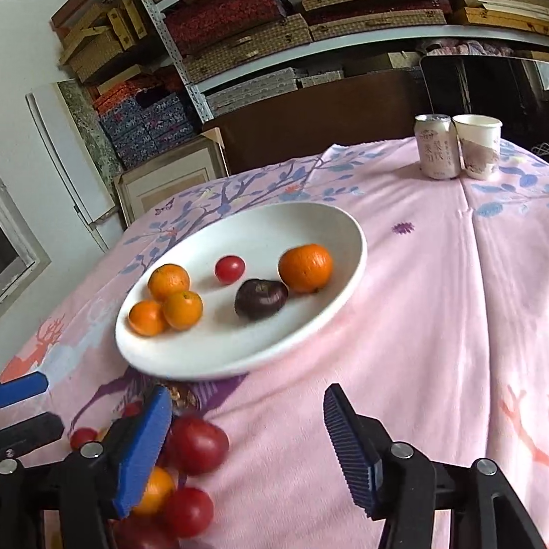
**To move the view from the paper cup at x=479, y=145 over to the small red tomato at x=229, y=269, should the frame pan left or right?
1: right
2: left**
2

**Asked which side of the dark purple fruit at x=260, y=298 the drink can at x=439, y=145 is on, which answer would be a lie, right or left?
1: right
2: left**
2

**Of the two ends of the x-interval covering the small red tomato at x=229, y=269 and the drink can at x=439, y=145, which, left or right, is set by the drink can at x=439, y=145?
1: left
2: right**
2

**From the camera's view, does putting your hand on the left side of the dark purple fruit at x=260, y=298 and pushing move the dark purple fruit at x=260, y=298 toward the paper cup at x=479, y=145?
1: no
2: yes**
2

